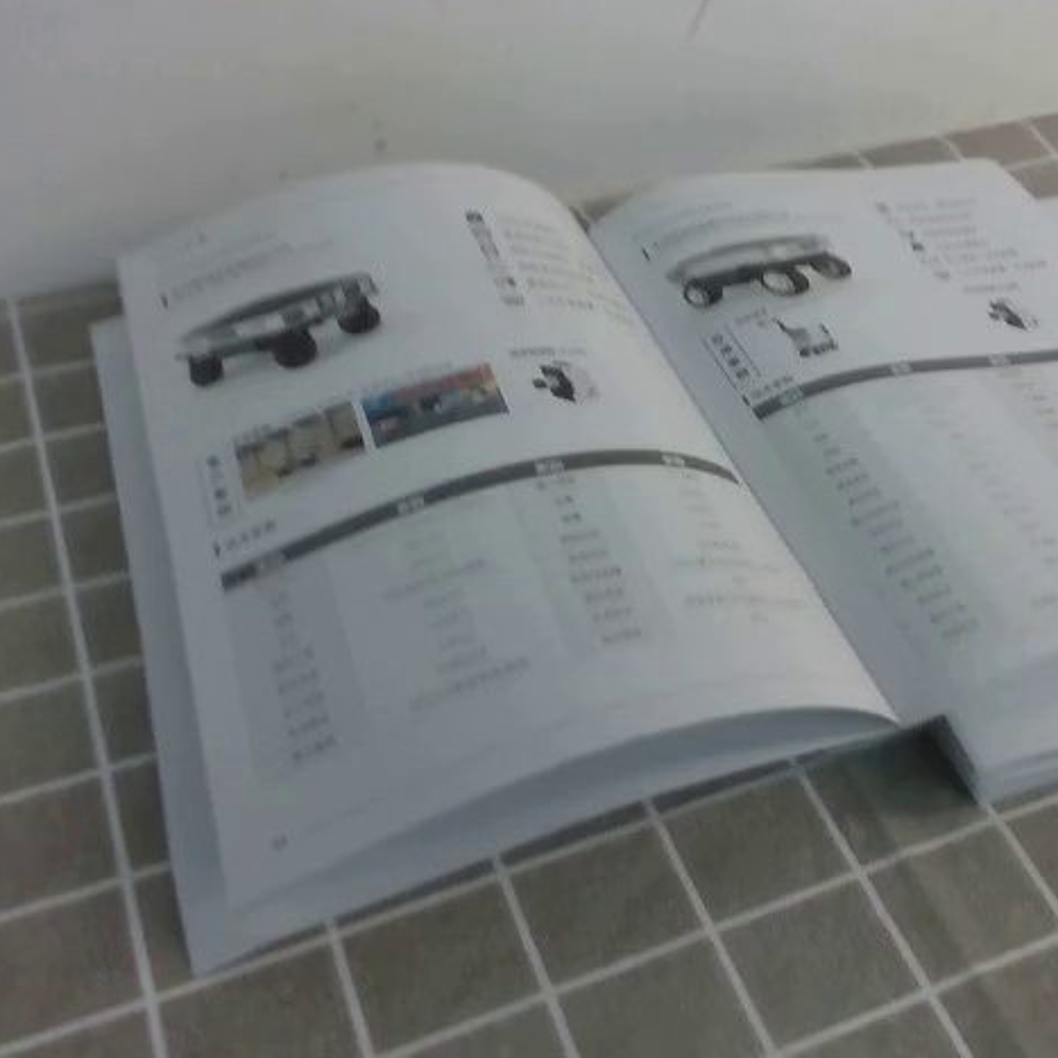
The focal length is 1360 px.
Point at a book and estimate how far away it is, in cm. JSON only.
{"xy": [533, 519], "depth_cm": 42.5}
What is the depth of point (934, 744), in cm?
44.1
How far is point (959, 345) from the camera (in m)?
0.560
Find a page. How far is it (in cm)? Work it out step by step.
Pixel: (479, 560)
Opposite edges: (173, 571), (703, 424)
Span in the image = √((703 − 173)² + (571 − 424)²) = 550 px
True span ≈ 18.5 cm
Depth = focal length × true span / span in the image = 1360 × 18.5 / 550 = 45.7 cm
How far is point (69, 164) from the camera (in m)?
0.542
